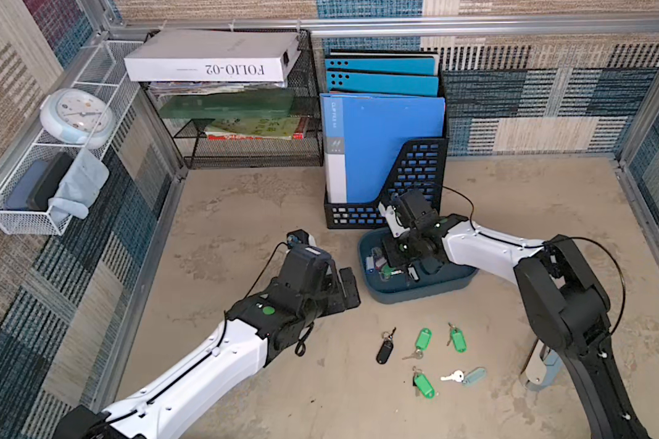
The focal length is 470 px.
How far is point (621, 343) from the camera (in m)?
0.925
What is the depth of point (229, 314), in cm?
58.6
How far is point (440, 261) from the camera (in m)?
0.791
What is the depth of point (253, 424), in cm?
83.2
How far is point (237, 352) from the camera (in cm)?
53.6
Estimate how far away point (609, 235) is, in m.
1.085
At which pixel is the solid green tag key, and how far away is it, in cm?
(422, 384), 86.6 cm
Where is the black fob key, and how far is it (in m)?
(385, 351), 0.913 m
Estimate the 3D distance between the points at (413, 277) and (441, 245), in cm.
24.7
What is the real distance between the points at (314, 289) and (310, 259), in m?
0.053
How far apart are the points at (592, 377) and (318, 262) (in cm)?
39.9
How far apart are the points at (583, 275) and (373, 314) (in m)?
0.460
